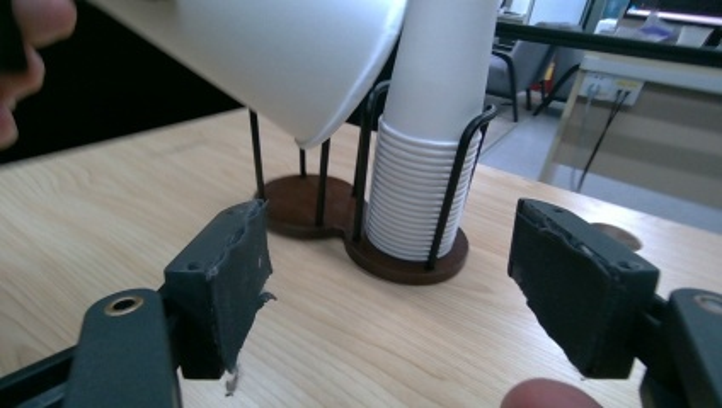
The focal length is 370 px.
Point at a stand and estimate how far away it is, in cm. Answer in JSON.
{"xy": [314, 208], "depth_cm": 34.4}
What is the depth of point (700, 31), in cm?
114.7
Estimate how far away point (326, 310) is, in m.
0.252
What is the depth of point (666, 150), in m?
1.244
